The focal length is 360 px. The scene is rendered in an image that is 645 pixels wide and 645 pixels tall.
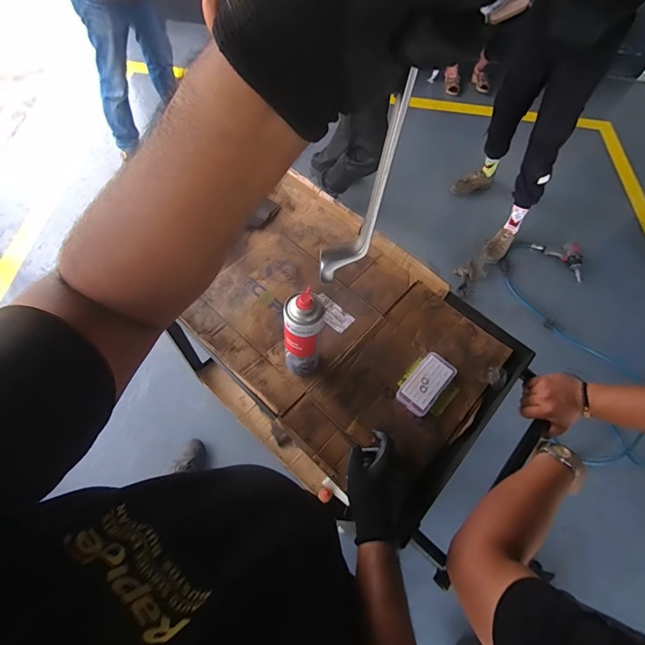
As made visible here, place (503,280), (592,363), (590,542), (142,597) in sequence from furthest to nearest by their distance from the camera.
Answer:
1. (503,280)
2. (592,363)
3. (590,542)
4. (142,597)

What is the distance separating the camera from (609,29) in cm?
132.7

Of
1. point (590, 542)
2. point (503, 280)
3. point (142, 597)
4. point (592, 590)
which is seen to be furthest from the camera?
point (503, 280)

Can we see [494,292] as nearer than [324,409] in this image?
No

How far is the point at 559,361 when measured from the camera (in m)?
1.57

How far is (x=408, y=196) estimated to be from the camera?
83.56 inches

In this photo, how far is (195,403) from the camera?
1458mm

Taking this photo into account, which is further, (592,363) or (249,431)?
(592,363)

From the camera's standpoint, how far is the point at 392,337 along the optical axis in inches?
30.36

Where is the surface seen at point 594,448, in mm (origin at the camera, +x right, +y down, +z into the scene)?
(1121, 520, 1502)

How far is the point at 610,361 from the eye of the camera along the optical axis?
5.110 ft

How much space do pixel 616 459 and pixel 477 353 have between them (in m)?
1.16

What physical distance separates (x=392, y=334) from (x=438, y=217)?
1.47 meters

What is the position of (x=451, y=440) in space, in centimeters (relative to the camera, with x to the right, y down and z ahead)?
(24.0, 22.0, 67.8)

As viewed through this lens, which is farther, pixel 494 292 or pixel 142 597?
pixel 494 292

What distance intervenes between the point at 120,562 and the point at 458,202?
7.209 ft

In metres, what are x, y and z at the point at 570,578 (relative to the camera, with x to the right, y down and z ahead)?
(0.825, 0.852, 1.215)

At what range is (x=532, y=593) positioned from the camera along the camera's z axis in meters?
0.42

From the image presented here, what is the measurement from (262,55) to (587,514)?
1.79 meters

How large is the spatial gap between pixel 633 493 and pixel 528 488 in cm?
116.0

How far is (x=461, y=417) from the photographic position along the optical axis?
0.70 m

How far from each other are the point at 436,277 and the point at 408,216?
1354mm

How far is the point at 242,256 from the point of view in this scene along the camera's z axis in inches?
33.15
